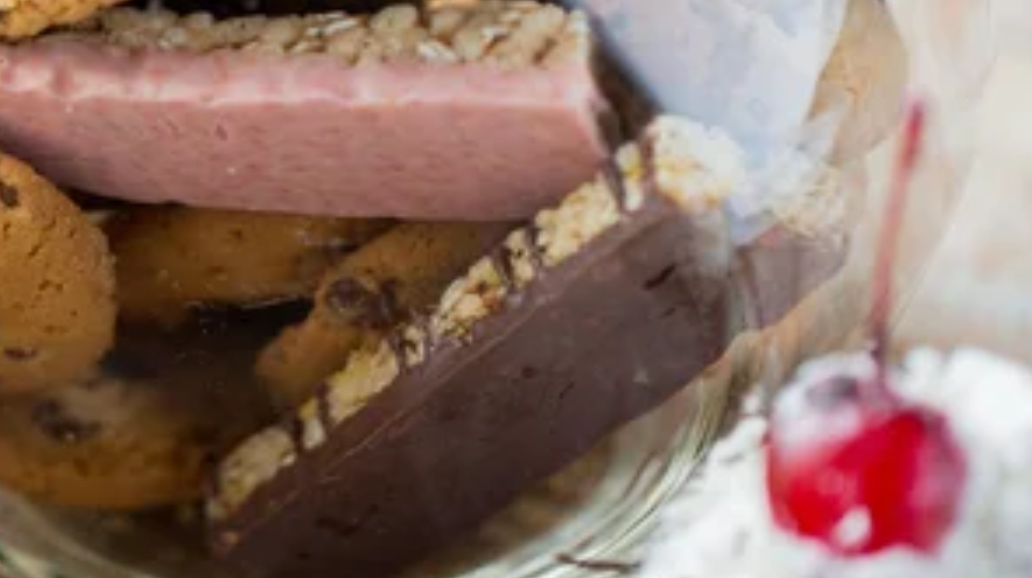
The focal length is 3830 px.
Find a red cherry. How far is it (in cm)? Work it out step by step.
Pixel: (862, 467)
Endpoints: (771, 425), (956, 509)
Apparent size = √((956 − 771)² + (509 − 425)²) = 203 px
Actual size ≈ 2.1 cm
Depth = focal length × actual size / apparent size = 3830 × 2.1 / 203 = 39.6 cm
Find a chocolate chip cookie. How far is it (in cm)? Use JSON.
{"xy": [92, 425], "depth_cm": 48.3}
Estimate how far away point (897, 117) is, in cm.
46.4
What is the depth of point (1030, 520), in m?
0.394
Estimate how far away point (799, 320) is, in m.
0.464
